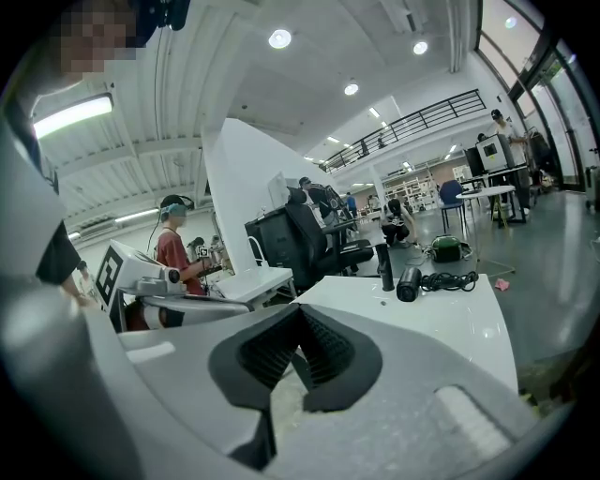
What distance separates the spot at pixel <297, 246> from the camera? Tell me briefly. Roughly 1.42m from the viewpoint.
What distance separates the spot at pixel <398, 239> from the camera? Tell me briefly. Roughly 2.12m from the viewpoint.
What distance separates the spot at pixel <193, 146> from the camera? Tell me briefly. Roughly 1.62m from the viewpoint.
What distance separates the spot at pixel <177, 167> from the camera? Tell me briefly. Roughly 2.01m from the viewpoint.
What distance separates the spot at pixel <413, 239> from the camera? Tell me briefly. Roughly 1.80m from the viewpoint.
What distance separates the spot at pixel <234, 262> from the camera? Tell me briefly. Roughly 1.50m from the viewpoint.
If I drew a straight line from the spot at pixel <413, 239> to the spot at pixel <291, 211>, how long would it be? Tell me briefly. ~1.91m
